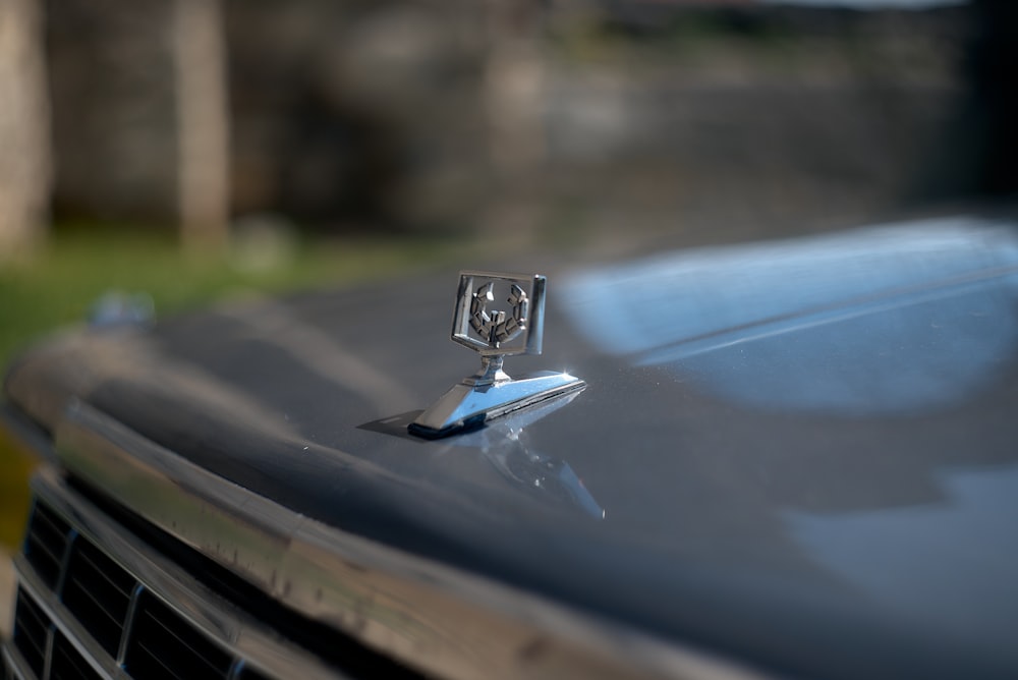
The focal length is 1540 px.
Before I do anything, I need to know how wide the wreath emblem at (498, 319) is.
1.2 inches
Let me know the depth of the hood ornament at (493, 353).
29.6 inches
Along the viewing direction, how far away is the wreath emblem at (498, 319)?
29.5 inches
